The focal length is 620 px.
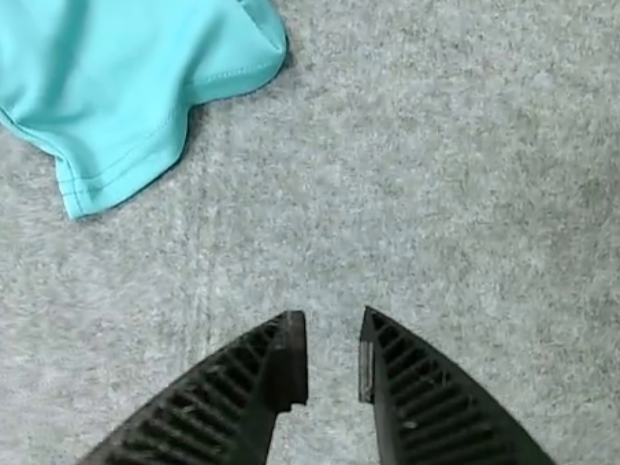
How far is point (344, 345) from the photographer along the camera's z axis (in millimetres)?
299

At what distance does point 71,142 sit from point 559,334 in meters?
0.249

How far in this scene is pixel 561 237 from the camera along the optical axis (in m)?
0.292

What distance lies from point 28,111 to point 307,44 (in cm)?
13.7

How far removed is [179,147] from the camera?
0.306 m

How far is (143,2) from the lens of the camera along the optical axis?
0.290 m

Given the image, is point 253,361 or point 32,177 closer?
point 253,361

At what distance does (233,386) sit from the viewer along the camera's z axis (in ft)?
0.356

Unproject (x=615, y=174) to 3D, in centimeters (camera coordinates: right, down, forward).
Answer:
(14.4, -2.8, 29.1)

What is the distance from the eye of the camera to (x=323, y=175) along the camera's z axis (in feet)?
1.005

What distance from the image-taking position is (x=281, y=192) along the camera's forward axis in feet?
1.010

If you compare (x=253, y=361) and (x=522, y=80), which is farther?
(x=522, y=80)

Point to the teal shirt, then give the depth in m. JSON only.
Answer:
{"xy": [85, 29], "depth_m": 0.294}

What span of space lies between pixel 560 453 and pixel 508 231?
104mm

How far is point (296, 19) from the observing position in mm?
314

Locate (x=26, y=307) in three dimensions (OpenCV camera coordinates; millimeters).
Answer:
(-142, 37, 317)

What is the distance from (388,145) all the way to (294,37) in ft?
0.239
